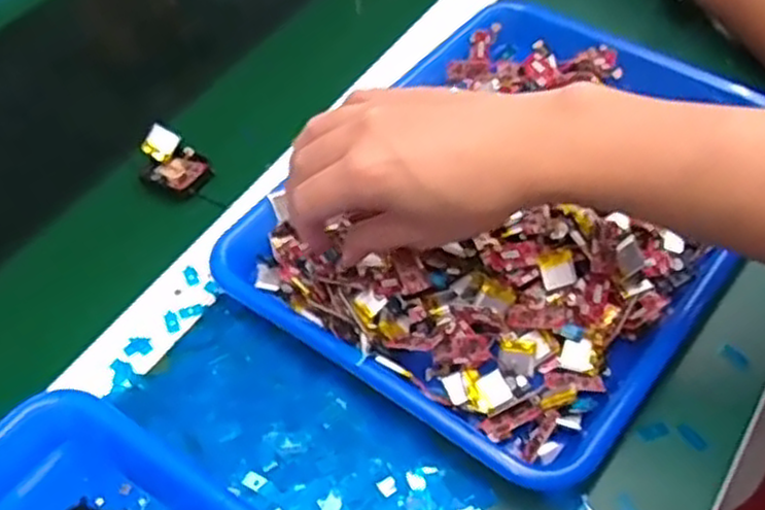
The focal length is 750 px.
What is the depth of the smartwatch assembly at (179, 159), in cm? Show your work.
Edge pixels: (141, 144), (205, 184)
Real size ≈ 5.2 cm
Apparent size = √((205 − 141)² + (184 − 144)²) = 75 px
Distance = focal length × real size / apparent size = 750 × 5.2 / 75 = 52.0 cm
